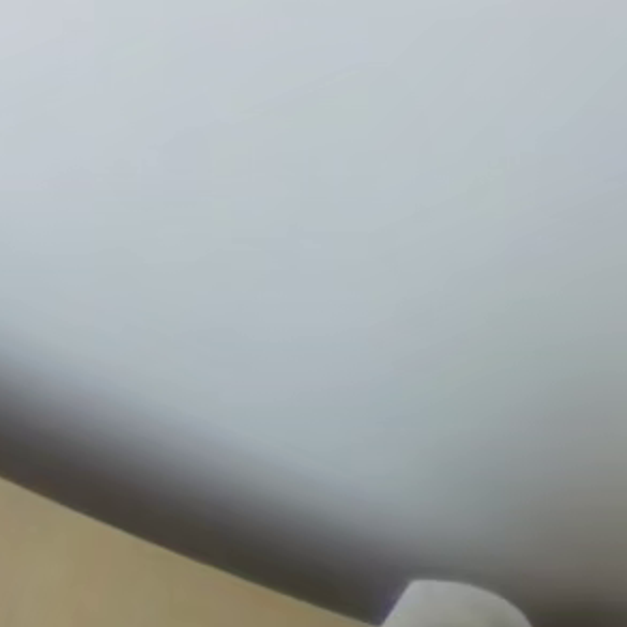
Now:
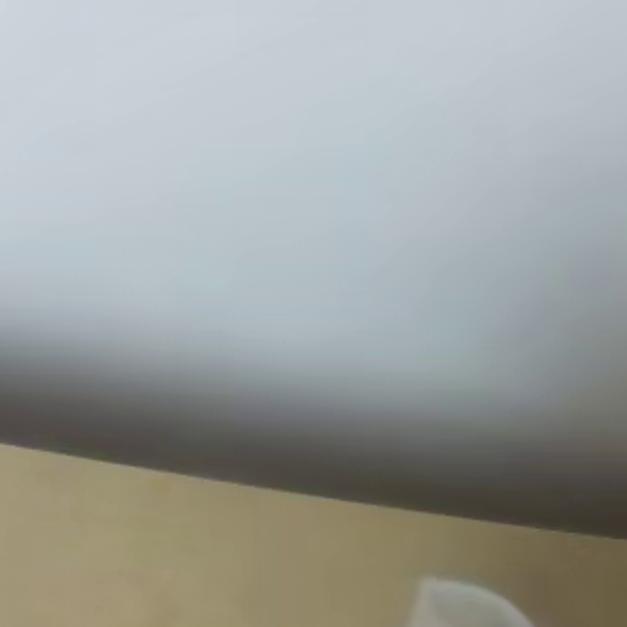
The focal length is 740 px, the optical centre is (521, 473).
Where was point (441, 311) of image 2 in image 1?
[365, 435]
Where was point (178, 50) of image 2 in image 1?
[190, 172]
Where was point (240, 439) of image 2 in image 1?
[177, 508]
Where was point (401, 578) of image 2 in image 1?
out of view
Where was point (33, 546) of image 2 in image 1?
[9, 563]
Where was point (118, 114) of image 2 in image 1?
[131, 213]
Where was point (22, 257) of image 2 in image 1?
[27, 310]
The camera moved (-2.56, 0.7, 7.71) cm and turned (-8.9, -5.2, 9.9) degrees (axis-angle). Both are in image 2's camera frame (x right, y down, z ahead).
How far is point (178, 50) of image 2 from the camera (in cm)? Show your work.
Same point in image 1: (190, 172)
Lens distortion: too large to triangulate
Estimated depth ~ 30.3 cm
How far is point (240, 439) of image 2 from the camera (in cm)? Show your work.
Same point in image 1: (177, 508)
Lens distortion: too large to triangulate
Estimated depth ~ 47.1 cm
